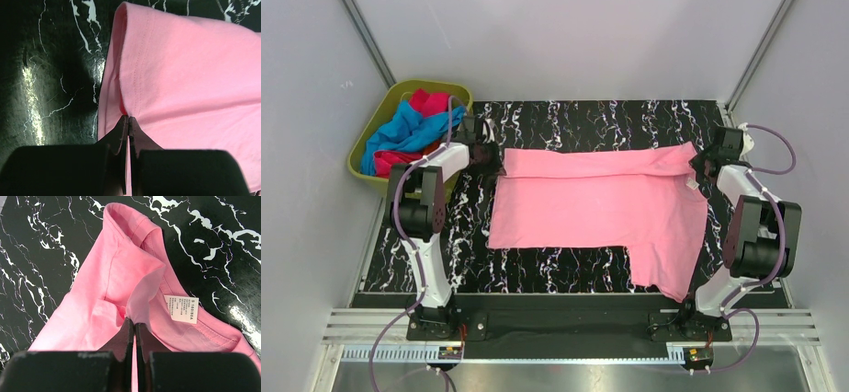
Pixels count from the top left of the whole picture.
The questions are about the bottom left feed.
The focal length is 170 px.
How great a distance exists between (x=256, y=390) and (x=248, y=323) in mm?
185

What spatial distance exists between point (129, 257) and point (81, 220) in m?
0.114

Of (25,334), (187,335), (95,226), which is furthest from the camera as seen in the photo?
(25,334)

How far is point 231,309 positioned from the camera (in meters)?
0.186

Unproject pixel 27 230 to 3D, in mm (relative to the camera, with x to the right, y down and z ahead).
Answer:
(-191, -117, 330)

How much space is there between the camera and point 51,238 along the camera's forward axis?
0.994 feet

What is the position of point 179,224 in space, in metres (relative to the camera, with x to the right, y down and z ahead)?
(0.057, -0.081, 0.202)

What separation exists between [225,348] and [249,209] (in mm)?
146

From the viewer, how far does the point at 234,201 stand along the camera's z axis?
0.571 feet

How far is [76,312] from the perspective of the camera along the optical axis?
0.886 feet

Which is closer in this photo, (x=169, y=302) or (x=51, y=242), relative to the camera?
(x=169, y=302)

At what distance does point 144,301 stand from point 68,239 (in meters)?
0.190

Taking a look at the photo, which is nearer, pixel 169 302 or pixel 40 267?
pixel 169 302

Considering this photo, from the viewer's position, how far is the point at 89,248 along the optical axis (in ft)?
0.877

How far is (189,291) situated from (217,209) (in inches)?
3.65

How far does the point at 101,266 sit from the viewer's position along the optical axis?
24.6 centimetres

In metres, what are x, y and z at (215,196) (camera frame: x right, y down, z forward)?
(0.090, -0.102, 0.181)

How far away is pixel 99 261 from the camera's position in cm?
24.7

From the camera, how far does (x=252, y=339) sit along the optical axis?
0.589 feet

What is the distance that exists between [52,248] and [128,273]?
166 mm

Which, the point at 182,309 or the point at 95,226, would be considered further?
the point at 95,226

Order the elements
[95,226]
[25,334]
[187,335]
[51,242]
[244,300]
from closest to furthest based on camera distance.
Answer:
[244,300] → [187,335] → [95,226] → [51,242] → [25,334]

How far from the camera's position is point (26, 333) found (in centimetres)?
37.4
